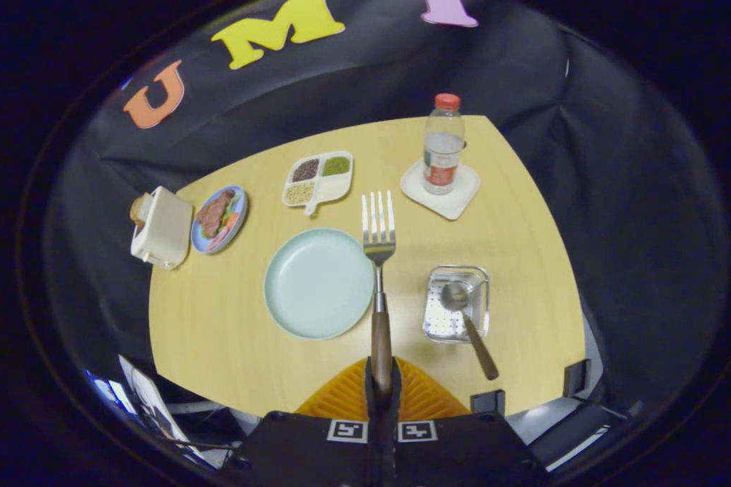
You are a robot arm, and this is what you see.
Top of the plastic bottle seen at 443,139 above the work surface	8.9 inches
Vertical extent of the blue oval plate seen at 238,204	1.5 inches
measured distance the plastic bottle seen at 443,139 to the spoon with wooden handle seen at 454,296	10.4 inches
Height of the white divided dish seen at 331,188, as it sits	0.6 inches
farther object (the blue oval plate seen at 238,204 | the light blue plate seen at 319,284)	The blue oval plate
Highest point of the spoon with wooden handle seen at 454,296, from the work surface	5.8 inches
